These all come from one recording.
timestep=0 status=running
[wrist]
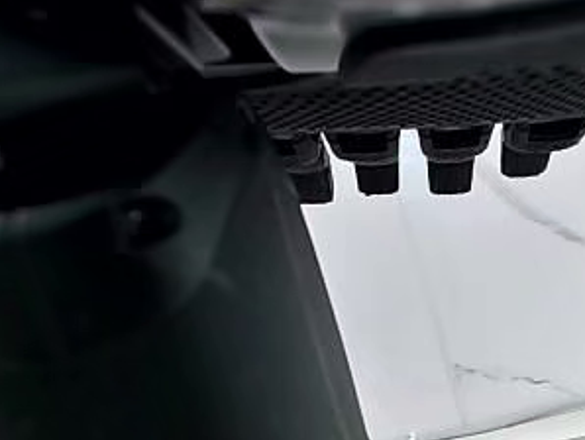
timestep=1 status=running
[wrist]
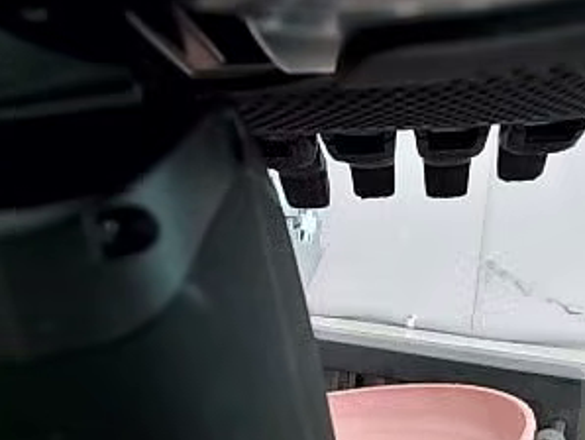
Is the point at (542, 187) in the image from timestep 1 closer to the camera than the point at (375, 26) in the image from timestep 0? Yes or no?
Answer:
no
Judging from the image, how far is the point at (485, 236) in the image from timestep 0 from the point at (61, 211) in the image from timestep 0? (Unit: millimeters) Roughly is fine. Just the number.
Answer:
489
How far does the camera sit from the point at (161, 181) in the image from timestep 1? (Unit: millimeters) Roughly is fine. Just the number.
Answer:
51
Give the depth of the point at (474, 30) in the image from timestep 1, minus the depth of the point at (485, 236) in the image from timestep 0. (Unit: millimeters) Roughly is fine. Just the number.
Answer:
-450
